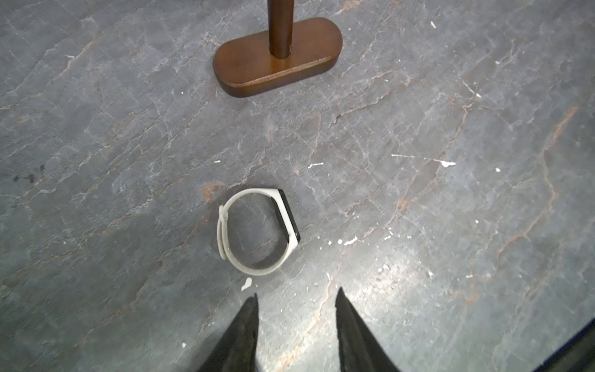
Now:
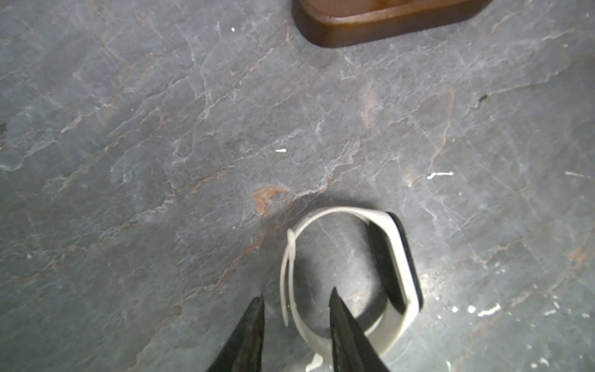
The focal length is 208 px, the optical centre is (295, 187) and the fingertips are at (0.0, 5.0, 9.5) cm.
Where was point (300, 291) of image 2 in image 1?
[234, 243]
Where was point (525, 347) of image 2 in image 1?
[374, 259]
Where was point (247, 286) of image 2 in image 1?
[202, 244]
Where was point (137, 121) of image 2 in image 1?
[126, 154]
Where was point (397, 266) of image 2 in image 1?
[282, 217]
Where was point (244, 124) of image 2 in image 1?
[193, 148]
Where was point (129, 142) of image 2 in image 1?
[122, 167]
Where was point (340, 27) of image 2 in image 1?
[243, 87]
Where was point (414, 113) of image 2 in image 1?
[297, 130]
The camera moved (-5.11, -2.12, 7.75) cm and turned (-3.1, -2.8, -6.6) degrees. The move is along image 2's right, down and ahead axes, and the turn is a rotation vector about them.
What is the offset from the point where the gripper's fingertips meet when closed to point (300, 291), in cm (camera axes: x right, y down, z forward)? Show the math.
Same point in image 1: (234, 243)
Lens distortion: small
Corrected for the turn = (234, 243) rotated by (3.1, 2.8, 6.6) degrees = (240, 224)
Shift in y = 224 − 291 = -67 px
Pixels from centre = 224 − 187 = 37 px
Depth = (focal length × move down − pixels from centre × move ahead) / shift = (208 × (-2.12) − 37 × 7.75) / (-67) = (-440.96 − 286.75) / (-67) = -727.71 / (-67) = 10.9 cm
Right of the camera ≈ 0.2 cm
Down from the camera ≈ 5.1 cm
From the fingertips = (right, down, depth) − fingertips = (0.2, 5.1, 10.9) − (0.0, 5.0, 9.5) = (0.2, 0.1, 1.4) cm
Would the fingertips close on that exact spot? maybe
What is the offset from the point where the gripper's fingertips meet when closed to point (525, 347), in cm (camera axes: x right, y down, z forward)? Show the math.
Same point in image 1: (374, 259)
Lens distortion: small
Corrected for the turn = (374, 259) rotated by (3.1, 2.8, 6.6) degrees = (376, 257)
Shift in x = 376 − 525 = -149 px
Pixels from centre = 376 − 295 = 81 px
Depth = (focal length × move right − pixels from centre × move ahead) / shift = (208 × (-5.11) − 81 × 7.75) / (-149) = (-1062.88 − 627.75) / (-149) = -1690.63 / (-149) = 11.3 cm
Right of the camera ≈ 12.5 cm
Down from the camera ≈ 8.1 cm
From the fingertips = (right, down, depth) − fingertips = (12.5, 8.1, 11.3) − (0.0, 5.0, 9.5) = (12.5, 3.1, 1.8) cm
Would the fingertips close on that exact spot? no
